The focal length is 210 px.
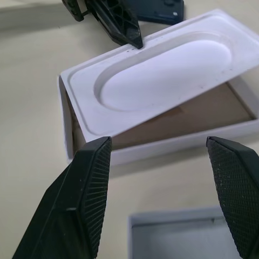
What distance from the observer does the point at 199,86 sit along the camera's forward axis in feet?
0.562

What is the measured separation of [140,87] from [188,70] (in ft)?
0.148

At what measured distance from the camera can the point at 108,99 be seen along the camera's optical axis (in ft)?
0.607

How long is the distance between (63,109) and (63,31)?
152 mm

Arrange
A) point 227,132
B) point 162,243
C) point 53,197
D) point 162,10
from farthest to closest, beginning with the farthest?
point 162,10
point 227,132
point 162,243
point 53,197

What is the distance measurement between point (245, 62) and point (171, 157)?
10.3 cm

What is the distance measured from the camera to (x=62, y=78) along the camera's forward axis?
19.5 cm

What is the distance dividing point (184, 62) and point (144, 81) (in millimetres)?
42

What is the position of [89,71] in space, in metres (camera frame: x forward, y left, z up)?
(0.197, 0.036, 0.053)

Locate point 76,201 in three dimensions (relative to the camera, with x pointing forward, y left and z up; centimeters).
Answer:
(6.1, 1.5, -2.0)

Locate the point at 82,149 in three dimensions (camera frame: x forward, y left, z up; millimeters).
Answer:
(82, 18, -7)

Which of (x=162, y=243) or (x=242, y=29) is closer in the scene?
(x=162, y=243)

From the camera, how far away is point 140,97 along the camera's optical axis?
179 millimetres

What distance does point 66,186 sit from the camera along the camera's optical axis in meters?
0.066

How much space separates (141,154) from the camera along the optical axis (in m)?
0.171

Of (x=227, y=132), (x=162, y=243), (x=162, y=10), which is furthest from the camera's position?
(x=162, y=10)

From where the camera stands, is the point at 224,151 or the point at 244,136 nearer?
the point at 224,151

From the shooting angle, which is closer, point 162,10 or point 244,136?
point 244,136

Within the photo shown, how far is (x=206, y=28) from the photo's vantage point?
0.671 feet

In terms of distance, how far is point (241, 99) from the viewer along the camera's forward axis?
214 millimetres

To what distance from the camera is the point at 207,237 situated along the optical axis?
14.2cm

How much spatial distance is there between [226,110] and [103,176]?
0.543 feet

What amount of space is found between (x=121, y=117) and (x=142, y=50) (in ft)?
0.254
